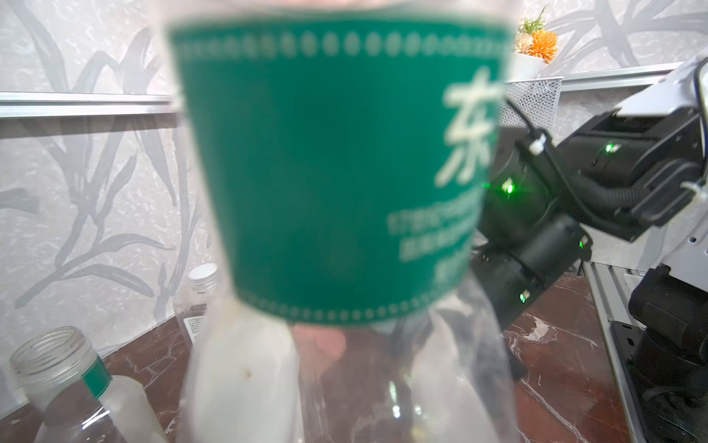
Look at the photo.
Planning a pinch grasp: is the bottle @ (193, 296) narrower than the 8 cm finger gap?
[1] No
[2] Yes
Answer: [2] Yes
